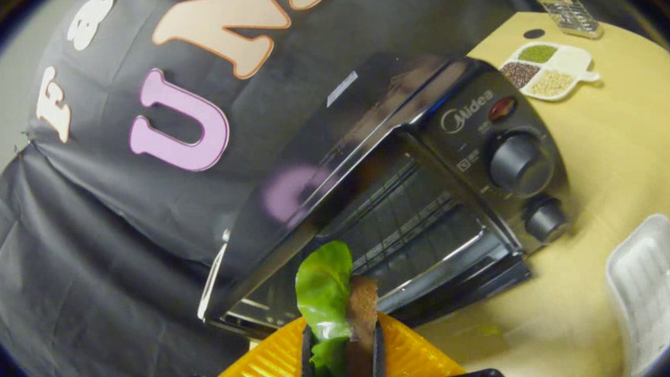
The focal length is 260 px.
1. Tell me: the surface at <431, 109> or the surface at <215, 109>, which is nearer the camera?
The surface at <431, 109>, it seems.
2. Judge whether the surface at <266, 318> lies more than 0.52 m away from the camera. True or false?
False
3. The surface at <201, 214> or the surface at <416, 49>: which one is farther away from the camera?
The surface at <201, 214> sits farther back.
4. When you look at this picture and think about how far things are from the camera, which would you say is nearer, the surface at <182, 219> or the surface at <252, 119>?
Should be the surface at <252, 119>.
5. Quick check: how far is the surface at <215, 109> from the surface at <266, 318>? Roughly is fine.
About 0.55 m apart.
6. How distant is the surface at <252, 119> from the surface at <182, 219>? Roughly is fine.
Straight line: 0.44 m.
